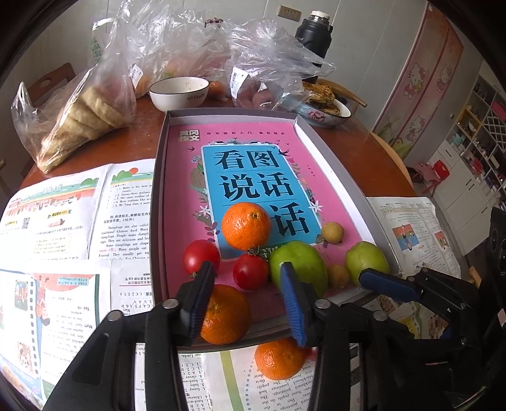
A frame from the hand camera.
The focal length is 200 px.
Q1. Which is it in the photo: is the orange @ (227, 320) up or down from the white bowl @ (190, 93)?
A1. Down.

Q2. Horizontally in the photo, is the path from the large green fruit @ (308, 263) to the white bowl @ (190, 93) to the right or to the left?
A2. Left.

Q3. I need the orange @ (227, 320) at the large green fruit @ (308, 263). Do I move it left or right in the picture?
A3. Right.

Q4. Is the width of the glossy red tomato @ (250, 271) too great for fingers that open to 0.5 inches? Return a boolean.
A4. True

